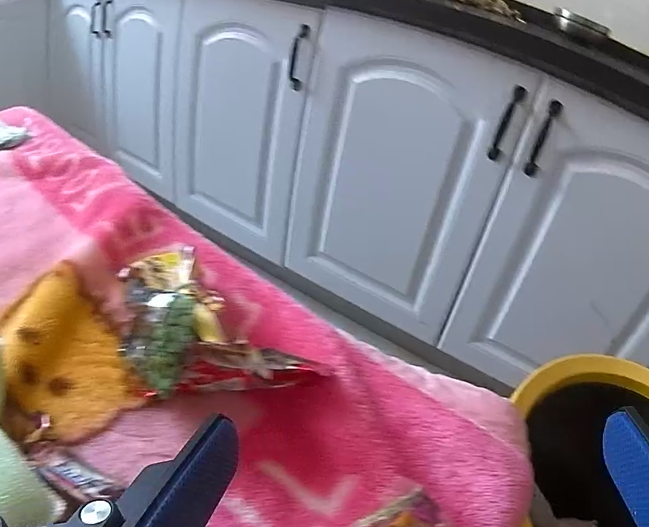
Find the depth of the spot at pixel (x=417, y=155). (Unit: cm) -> 74.2 centimetres
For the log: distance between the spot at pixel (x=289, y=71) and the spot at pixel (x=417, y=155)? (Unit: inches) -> 11.7 inches
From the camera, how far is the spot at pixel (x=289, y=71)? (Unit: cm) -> 80.4 centimetres
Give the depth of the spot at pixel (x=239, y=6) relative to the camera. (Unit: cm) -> 80.2 centimetres
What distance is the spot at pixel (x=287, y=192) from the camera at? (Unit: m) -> 0.956 metres
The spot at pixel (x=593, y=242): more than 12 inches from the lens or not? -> yes
